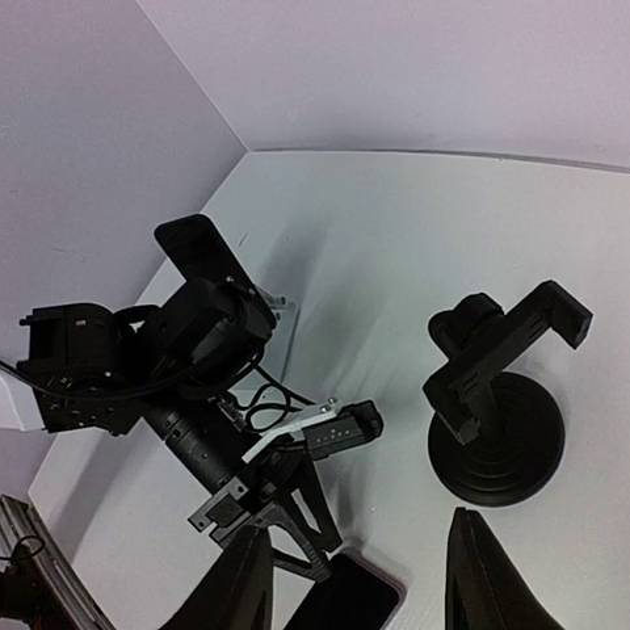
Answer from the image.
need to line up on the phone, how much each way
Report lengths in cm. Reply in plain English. 1.1 centimetres to the right and 25.3 centimetres down in the gripper's frame.
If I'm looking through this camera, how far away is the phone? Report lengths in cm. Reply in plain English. 31.1 centimetres or so.
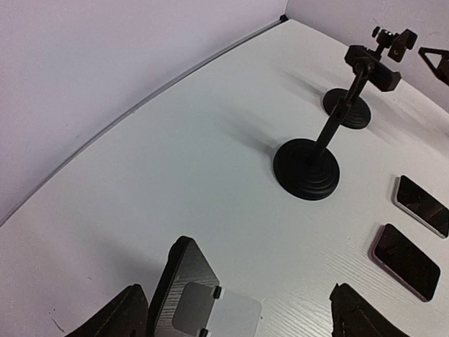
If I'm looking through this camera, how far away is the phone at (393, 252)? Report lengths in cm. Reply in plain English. 34.1 centimetres or so.
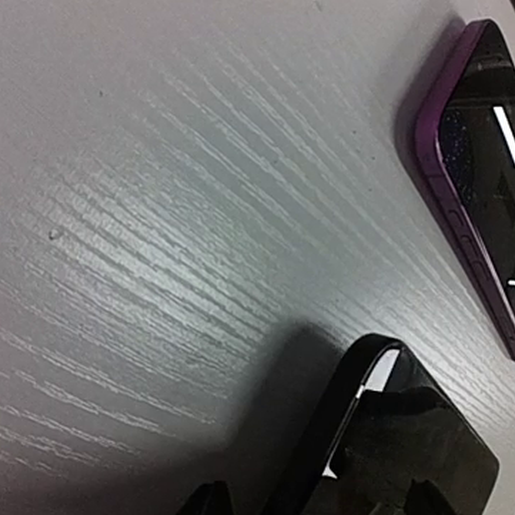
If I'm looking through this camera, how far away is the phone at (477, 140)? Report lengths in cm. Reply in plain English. 14.6 centimetres or so.
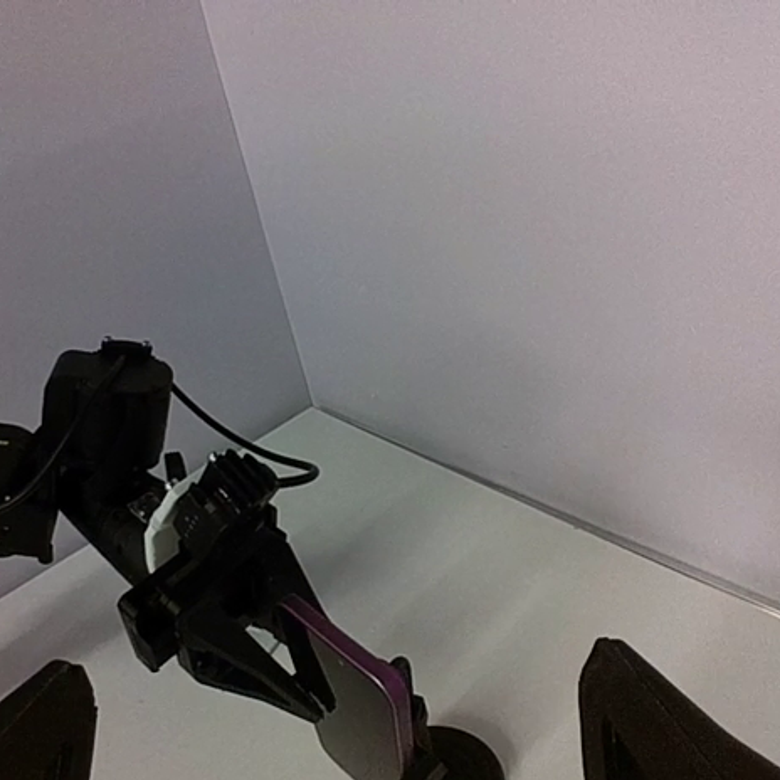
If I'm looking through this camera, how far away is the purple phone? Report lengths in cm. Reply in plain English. 22.7 centimetres or so.
